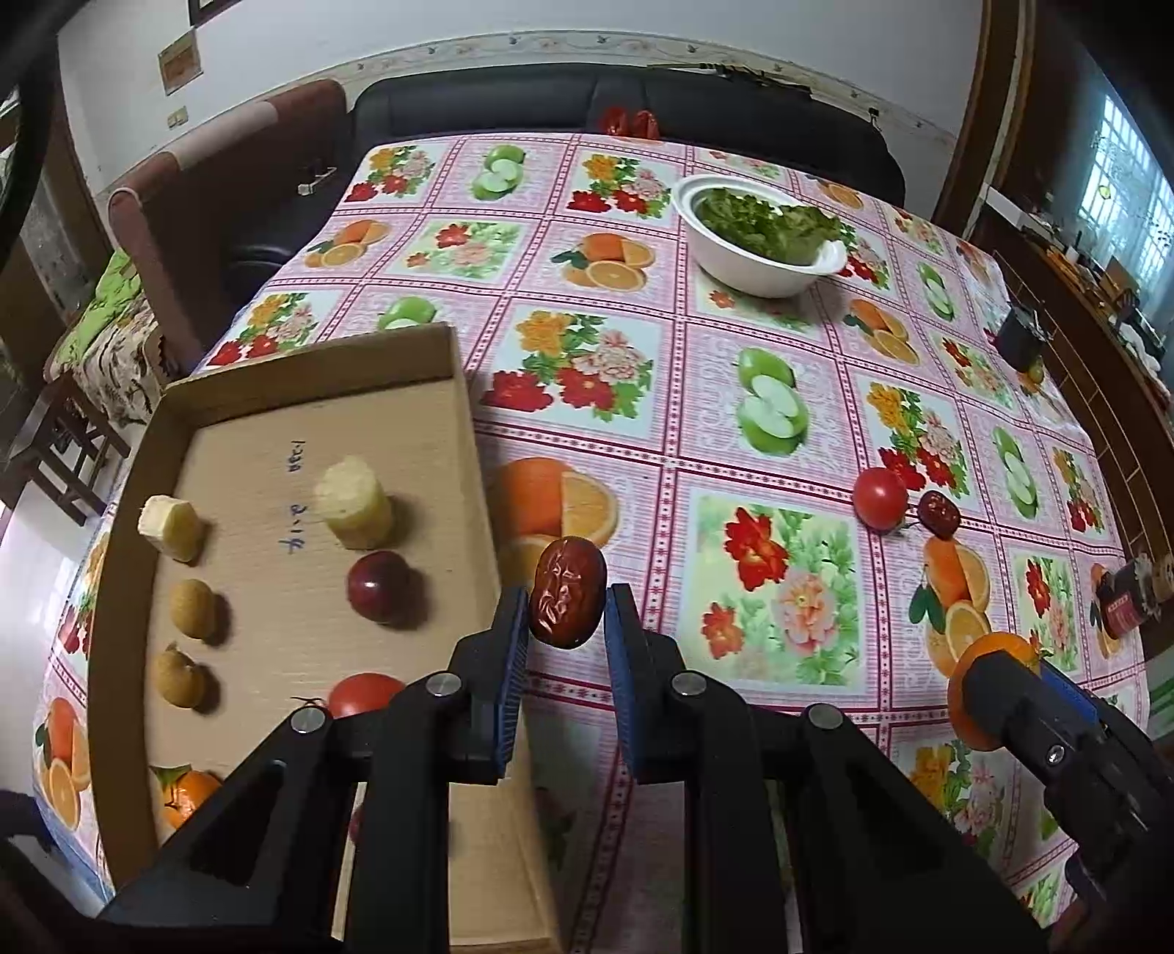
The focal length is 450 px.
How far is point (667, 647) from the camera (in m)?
0.09
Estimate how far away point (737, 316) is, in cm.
29.7
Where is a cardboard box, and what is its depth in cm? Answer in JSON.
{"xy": [242, 442], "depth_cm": 22.5}
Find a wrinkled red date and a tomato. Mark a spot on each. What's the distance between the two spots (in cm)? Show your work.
Wrinkled red date: pixel (569, 594), depth ≈ 11.5 cm
Tomato: pixel (878, 494), depth ≈ 19.3 cm
Difference across the image ≈ 16.3 cm
Depth difference = 19.3 - 11.5 = 7.8 cm
Total distance = √(difference across the image² + depth difference²) = √(16.3² + 7.8²) = 18.1 cm
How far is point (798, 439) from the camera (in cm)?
24.0
